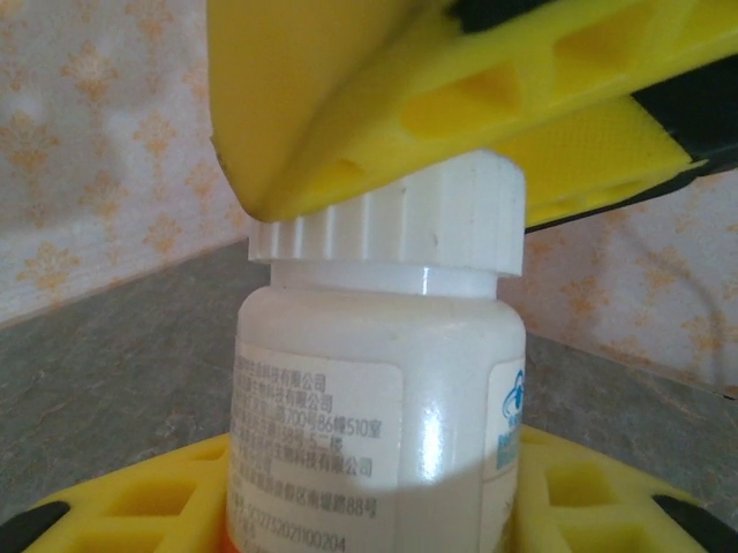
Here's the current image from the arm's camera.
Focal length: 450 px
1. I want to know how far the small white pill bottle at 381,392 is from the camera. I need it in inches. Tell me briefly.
Roughly 2.2 inches from the viewpoint.
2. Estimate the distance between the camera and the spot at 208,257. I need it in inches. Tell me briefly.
Roughly 24.4 inches from the viewpoint.
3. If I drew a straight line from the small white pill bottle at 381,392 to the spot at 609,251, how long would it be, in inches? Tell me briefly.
Estimated: 22.9 inches.
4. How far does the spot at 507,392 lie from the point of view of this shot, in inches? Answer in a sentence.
It's 2.4 inches away.
